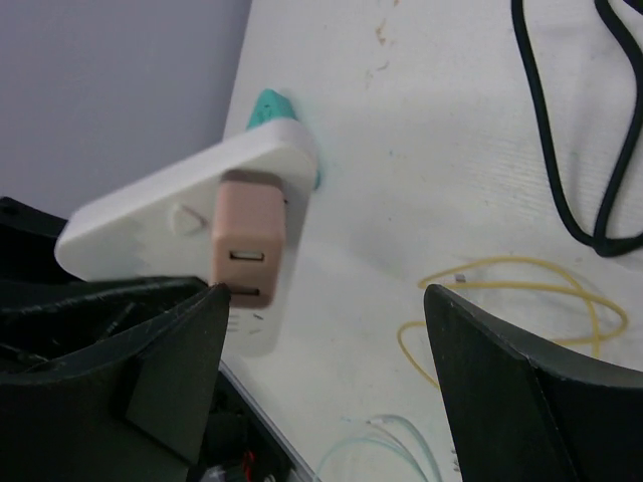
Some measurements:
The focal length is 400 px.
Is the 4 cm finger gap wide enough to fit the pink USB plug at (248, 230)?
=> yes
From the camera's point of view, does the teal plug at (273, 105) need to move closer or farther to get to the pink USB plug at (248, 230)?
=> closer
Toward the teal plug at (273, 105), does the pink USB plug at (248, 230) need to move up or down in the image?
=> up
